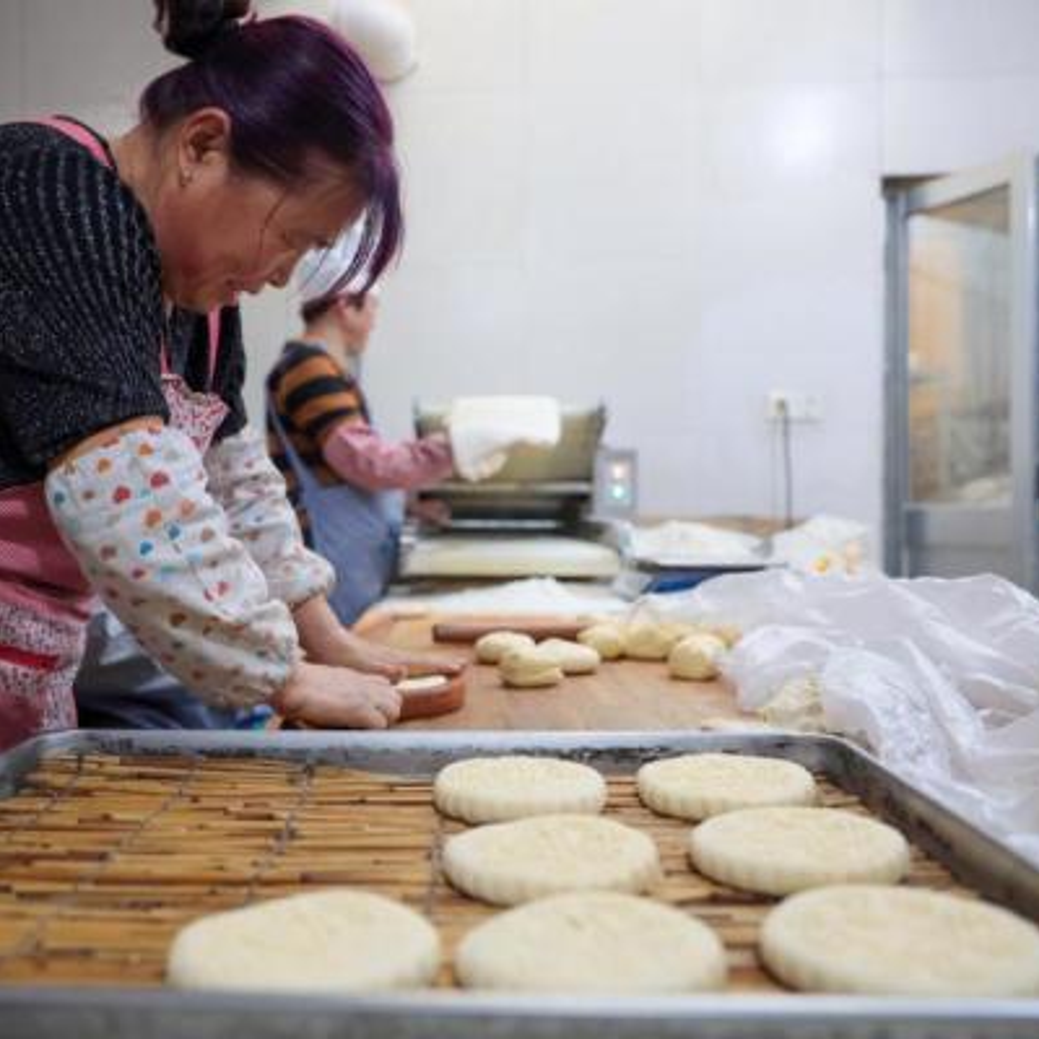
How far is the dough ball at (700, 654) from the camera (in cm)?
168.2
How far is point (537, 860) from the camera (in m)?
0.823
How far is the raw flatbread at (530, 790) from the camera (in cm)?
98.1
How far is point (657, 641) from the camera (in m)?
1.870
